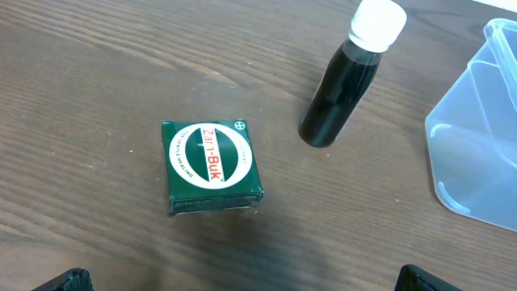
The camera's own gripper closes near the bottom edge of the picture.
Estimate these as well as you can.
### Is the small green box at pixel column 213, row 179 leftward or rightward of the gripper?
Left.

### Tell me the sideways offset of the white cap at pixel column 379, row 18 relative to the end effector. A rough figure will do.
88 millimeters to the right.

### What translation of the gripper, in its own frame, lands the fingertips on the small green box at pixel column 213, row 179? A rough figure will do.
14 millimeters to the left, 23 millimeters down, 112 millimeters forward.

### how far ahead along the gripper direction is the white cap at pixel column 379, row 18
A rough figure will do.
145 millimeters.

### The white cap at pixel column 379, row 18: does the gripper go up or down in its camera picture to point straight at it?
Up.

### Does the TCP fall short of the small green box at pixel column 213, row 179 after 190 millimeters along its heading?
No.

